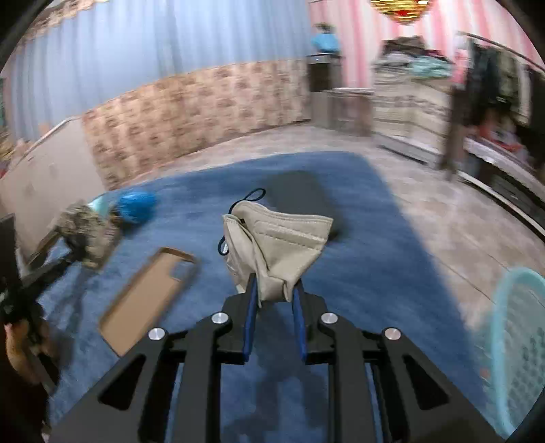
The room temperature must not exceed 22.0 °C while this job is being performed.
Please compute the straight-line distance between the spot at <294, 399> and the beige face mask at <279, 242>. Reply in plain English.
0.123 m or so.
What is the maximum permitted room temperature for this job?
22.0 °C
How far does the spot at <294, 399> lie from the point of view of this shot? Reply in plain English.
Roughly 0.117 m.
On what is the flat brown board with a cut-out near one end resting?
The brown board is resting on the dark blue cover of the bed.
Is the spot at <327, 213> more than 0.14 m from where the picture was taken?
Yes.
Say which is more distant from the camera: the beige face mask at <279, 242> or the spot at <233, 115>. Reply in plain English.
That would be the spot at <233, 115>.
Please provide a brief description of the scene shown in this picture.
A black robotic gripper holds a beige fabric item above a bed with a dark blue cover, while another gripper at the left grasps a crumpled greyish-brown item and various belongings are visible around the room.
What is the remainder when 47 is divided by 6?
5
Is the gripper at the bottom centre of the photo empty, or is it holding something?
Holding something
